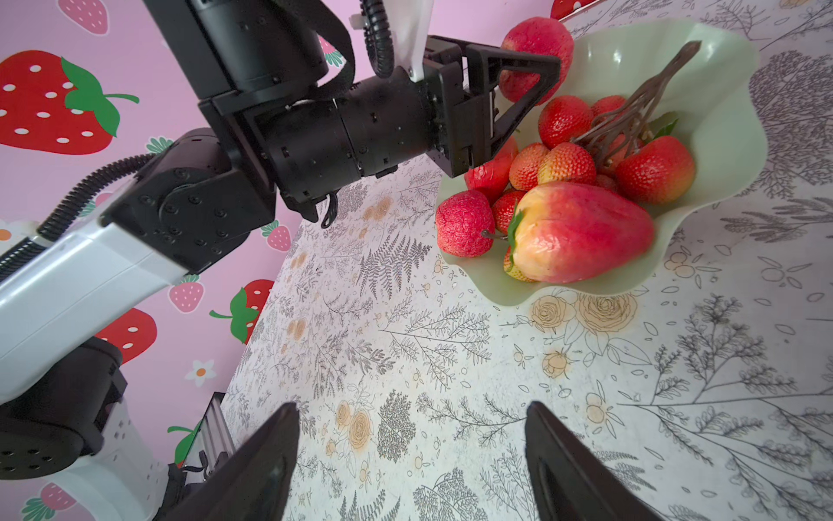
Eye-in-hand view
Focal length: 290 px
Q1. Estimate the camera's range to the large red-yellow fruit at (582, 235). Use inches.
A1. 6.2 in

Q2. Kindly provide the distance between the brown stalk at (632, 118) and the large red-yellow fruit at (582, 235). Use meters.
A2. 0.093 m

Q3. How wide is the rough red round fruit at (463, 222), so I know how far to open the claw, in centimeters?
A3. 4.7 cm

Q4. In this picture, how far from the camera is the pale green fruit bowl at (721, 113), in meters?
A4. 0.167 m

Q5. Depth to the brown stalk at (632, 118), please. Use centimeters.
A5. 18.7 cm

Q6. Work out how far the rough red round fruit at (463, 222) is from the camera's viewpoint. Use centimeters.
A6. 23.3 cm

